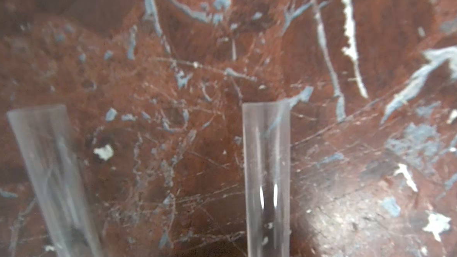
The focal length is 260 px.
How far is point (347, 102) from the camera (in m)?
0.09
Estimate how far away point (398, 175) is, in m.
0.10
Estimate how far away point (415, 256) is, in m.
0.10
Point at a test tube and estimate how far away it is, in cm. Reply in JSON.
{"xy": [265, 116], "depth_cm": 9.1}
